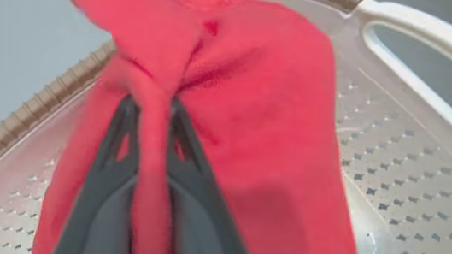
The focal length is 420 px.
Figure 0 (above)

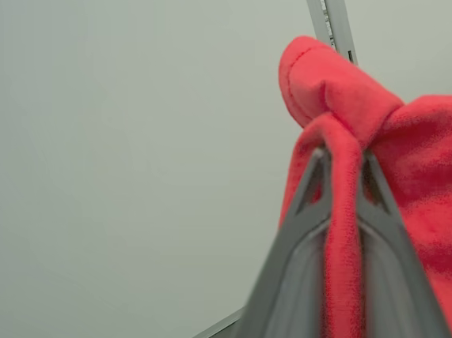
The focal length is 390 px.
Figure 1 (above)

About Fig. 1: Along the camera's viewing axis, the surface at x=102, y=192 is 696 millimetres out.
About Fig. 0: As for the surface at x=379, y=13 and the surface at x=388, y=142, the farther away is the surface at x=388, y=142.
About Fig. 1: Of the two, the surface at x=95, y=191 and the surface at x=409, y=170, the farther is the surface at x=95, y=191.
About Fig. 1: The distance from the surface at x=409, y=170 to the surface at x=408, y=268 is 36 millimetres.
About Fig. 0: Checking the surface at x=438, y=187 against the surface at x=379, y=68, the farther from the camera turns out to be the surface at x=438, y=187.
